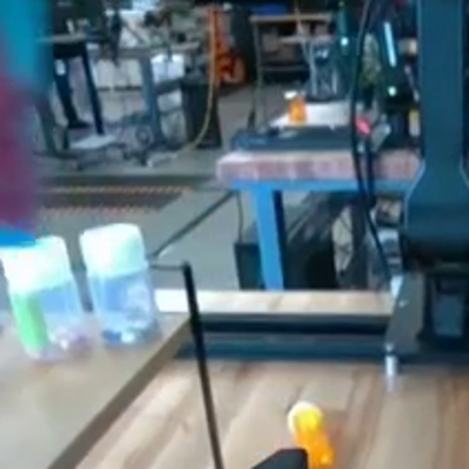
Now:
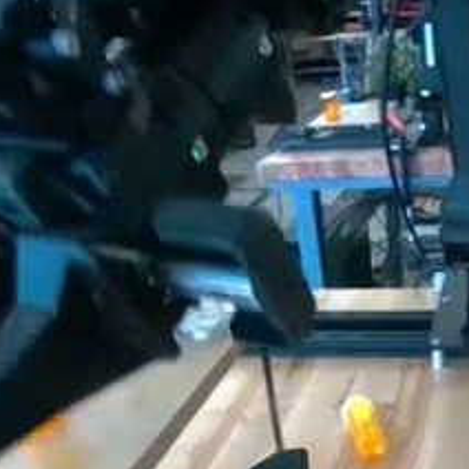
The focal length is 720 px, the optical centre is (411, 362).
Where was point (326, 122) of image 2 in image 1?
[290, 122]
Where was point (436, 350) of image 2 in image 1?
[390, 356]
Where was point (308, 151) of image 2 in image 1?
[271, 151]
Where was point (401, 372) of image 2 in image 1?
[353, 379]
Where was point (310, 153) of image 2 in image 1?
[273, 153]
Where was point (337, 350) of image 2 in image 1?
[287, 354]
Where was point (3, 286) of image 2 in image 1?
moved
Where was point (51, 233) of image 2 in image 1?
moved
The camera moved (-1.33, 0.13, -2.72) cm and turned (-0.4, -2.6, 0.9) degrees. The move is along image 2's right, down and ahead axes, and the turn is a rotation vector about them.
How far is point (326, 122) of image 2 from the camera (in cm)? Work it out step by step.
Same point in image 1: (290, 122)
Lens distortion: small
With the camera's turn undone = (290, 122) rotated by (0.4, 2.6, -0.9) degrees = (319, 120)
Shift in x = 319 - 326 = -7 px, too small to triangulate
Depth ≈ 194.2 cm
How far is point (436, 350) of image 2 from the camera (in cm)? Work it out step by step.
Same point in image 1: (390, 356)
Lens distortion: small
With the camera's turn undone = (390, 356) rotated by (0.4, 2.6, -0.9) degrees = (423, 351)
Shift in x = 423 - 436 = -13 px
Pixels from centre = 423 - 411 = 12 px
Depth = (focal length × move right - pixels from centre × move ahead) / shift = (720 × (-1.33) - 12 × (-2.72)) / (-13) = (-957.6 - (-32.64)) / (-13) = -924.96 / (-13) = 71.2 cm
